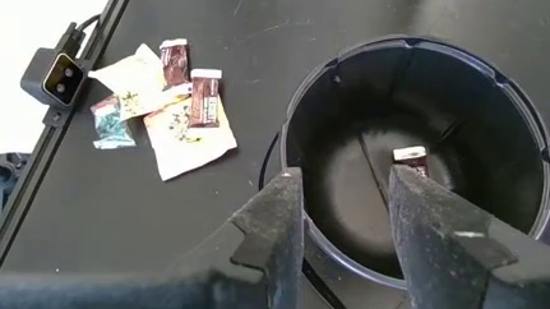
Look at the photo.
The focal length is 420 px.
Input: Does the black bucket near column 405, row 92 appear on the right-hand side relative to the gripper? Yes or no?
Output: Yes
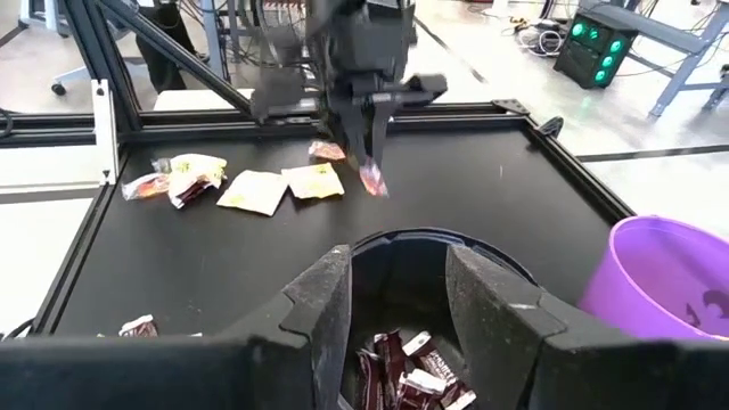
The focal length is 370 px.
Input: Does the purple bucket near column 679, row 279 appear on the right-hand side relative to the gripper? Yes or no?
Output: Yes
